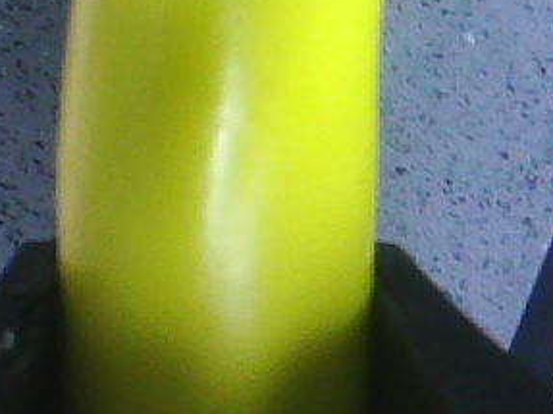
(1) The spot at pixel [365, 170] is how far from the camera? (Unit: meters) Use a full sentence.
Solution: The distance between the lens and the spot at pixel [365, 170] is 0.106 meters.
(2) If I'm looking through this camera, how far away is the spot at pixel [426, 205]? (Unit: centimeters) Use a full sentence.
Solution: Along the camera's viewing axis, the spot at pixel [426, 205] is 25.3 centimeters out.
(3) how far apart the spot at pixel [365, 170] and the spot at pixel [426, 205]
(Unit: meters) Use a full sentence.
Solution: The spot at pixel [365, 170] and the spot at pixel [426, 205] are 0.150 meters apart.
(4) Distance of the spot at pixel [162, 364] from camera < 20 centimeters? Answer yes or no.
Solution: Yes.
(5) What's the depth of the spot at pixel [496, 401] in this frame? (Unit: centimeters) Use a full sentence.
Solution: The camera is separated from the spot at pixel [496, 401] by 8.1 centimeters.
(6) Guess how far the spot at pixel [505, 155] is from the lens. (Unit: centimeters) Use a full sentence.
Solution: Seen from the camera, the spot at pixel [505, 155] lies at a depth of 25.8 centimeters.
